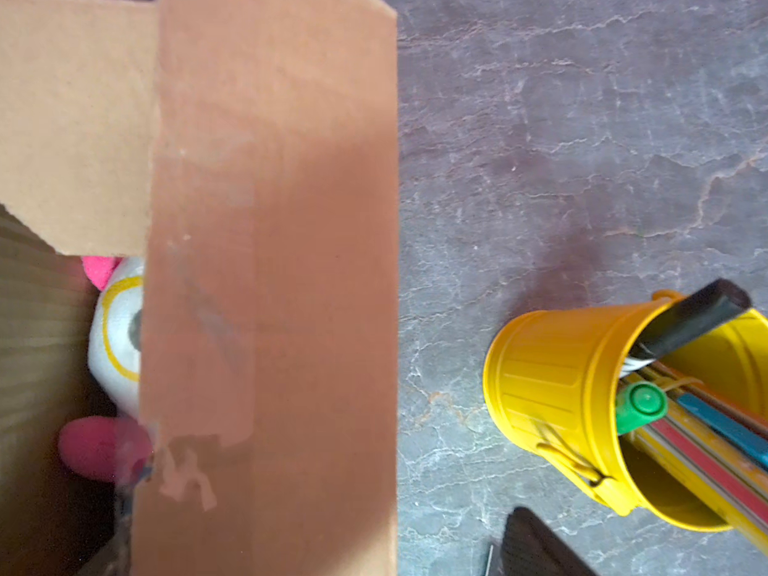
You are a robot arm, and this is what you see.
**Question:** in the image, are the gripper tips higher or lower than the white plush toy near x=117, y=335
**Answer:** Lower.

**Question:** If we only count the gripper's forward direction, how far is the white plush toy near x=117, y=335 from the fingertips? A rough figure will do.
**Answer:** 4 inches.

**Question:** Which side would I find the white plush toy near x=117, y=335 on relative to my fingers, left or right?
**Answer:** Left.

